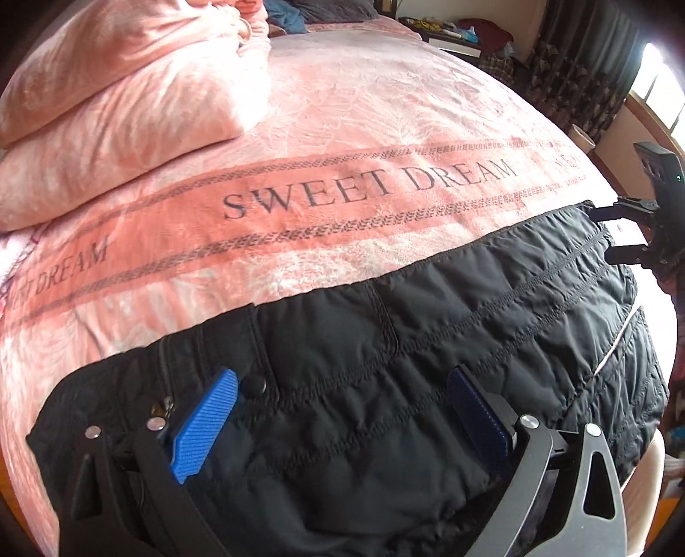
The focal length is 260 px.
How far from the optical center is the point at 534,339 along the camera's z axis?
178 mm

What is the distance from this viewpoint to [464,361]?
16.9 cm

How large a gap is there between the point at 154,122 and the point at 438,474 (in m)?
0.436

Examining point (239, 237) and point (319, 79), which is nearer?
point (239, 237)

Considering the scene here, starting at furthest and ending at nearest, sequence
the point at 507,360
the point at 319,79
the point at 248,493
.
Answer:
the point at 319,79 > the point at 507,360 > the point at 248,493

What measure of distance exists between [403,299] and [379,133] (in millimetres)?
241

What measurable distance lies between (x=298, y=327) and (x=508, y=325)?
0.544 ft

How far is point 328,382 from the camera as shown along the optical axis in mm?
158

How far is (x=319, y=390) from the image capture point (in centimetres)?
15.5

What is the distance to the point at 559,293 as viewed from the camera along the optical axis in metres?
0.193

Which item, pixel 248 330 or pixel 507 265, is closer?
pixel 248 330

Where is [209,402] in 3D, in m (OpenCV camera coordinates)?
(-0.049, 0.042, 0.081)

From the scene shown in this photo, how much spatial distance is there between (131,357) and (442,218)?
0.309m

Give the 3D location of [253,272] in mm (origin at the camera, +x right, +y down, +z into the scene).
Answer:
(-72, -14, 206)

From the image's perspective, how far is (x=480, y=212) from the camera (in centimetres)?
24.7

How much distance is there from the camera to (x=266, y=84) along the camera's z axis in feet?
1.141

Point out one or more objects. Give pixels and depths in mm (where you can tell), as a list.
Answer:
- black quilted padded pants (429, 355): 171 mm
- folded pink duvet (129, 98)

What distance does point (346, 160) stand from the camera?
0.270m
